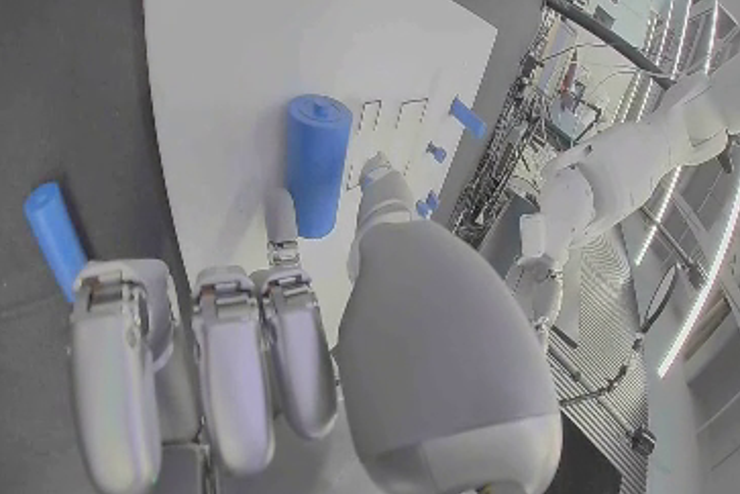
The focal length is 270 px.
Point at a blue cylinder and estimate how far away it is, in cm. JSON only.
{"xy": [319, 129], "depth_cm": 12.0}
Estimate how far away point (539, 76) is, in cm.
65.1
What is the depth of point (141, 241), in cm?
10.9
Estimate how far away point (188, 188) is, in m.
0.113
